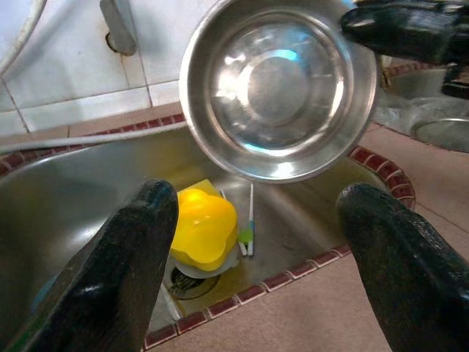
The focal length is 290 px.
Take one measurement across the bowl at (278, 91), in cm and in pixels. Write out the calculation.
Real size ≈ 14.0 cm
Edge pixels: (179, 91), (376, 91)
Apparent size = 376 - 179 = 197 px
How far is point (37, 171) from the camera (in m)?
0.388
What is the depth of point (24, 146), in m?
0.388
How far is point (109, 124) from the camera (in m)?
0.460
